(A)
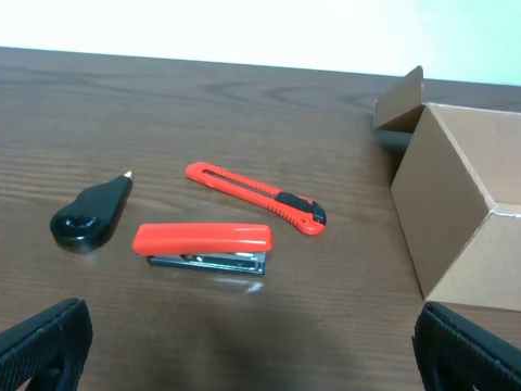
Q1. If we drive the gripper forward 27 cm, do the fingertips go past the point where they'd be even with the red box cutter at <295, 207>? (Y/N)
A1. Y

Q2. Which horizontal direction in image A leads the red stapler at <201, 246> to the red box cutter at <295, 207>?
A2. right

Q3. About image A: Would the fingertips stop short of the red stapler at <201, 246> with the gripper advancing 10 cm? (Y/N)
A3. Y

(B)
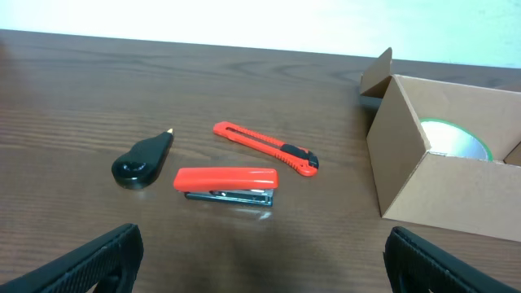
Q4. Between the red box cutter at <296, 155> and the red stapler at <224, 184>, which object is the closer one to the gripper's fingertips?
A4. the red stapler

